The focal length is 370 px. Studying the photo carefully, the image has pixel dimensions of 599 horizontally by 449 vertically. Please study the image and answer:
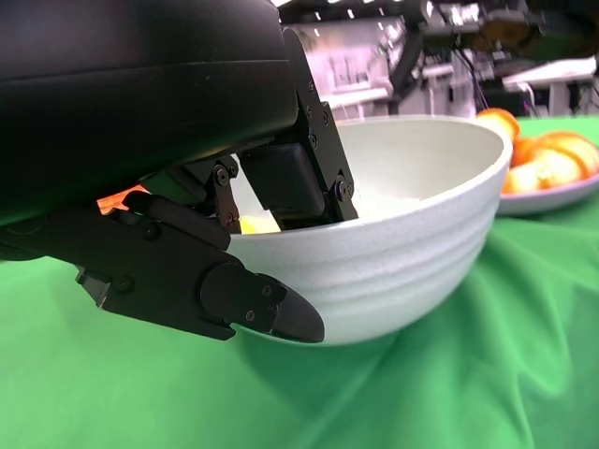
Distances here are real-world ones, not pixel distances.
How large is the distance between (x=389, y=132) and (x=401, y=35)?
7.376 feet

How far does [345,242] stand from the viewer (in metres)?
0.119

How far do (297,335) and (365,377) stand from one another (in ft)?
0.274

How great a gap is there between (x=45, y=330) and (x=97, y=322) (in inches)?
1.72

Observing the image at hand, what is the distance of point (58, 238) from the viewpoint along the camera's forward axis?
6.9cm

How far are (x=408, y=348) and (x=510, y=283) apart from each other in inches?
3.25

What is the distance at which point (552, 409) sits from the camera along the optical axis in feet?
0.520

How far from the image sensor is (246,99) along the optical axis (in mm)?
75

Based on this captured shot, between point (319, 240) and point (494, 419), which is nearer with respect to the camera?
point (319, 240)

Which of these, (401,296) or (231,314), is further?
(401,296)

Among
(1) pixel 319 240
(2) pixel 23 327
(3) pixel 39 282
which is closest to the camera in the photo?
(1) pixel 319 240

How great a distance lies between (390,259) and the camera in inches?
4.93

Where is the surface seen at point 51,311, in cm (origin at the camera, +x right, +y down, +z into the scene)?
(-21.3, 7.3, 30.4)

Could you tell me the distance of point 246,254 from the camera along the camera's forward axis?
127 millimetres

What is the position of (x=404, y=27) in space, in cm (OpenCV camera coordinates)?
(57.5, -114.8, 210.7)

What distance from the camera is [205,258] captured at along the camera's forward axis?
0.090 m

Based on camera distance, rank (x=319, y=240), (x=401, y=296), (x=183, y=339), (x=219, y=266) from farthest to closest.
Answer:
(x=183, y=339) → (x=401, y=296) → (x=319, y=240) → (x=219, y=266)

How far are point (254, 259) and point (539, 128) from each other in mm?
592

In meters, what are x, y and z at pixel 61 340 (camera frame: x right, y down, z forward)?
(-0.176, 0.083, 0.261)

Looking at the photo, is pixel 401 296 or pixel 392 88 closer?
pixel 401 296

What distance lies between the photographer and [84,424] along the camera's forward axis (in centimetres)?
18.7

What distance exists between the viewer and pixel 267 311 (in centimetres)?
10.3

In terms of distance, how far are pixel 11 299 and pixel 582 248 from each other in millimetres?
476
